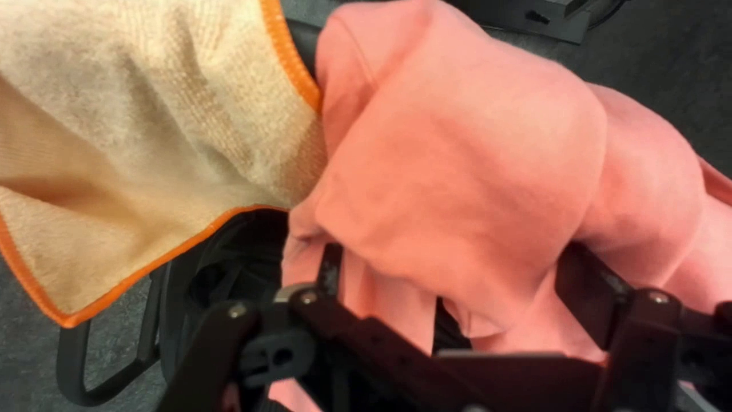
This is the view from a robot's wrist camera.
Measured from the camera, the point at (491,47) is 12.8 cm away.
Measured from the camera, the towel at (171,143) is 17.2 cm away.
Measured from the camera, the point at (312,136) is 13.9 cm away.
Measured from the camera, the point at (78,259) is 19.8 cm away.
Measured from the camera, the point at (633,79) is 97.9 cm away.
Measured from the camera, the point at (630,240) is 12.9 cm away.
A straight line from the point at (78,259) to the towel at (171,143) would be 8.1 cm long.
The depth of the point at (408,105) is 11.7 cm.
